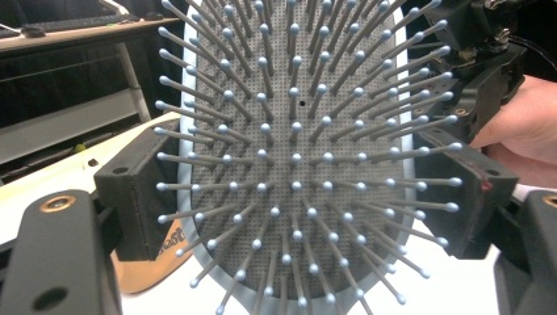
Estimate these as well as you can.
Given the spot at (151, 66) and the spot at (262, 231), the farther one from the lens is the spot at (151, 66).
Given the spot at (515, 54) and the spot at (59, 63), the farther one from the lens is the spot at (59, 63).
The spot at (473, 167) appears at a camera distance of 2.8 inches.
